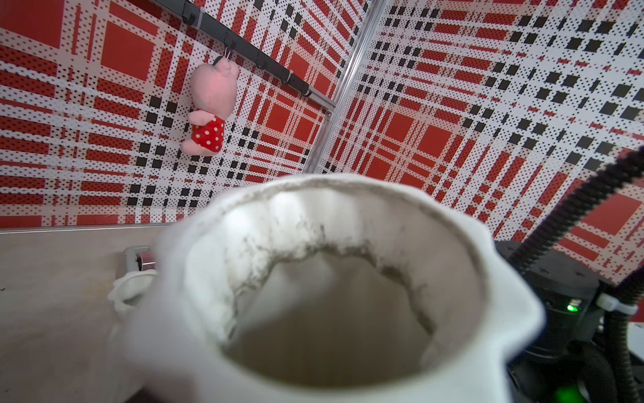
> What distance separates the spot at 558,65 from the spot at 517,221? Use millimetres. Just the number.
338
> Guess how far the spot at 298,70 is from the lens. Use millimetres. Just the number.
678
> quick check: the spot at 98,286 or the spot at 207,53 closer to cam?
spot at 98,286
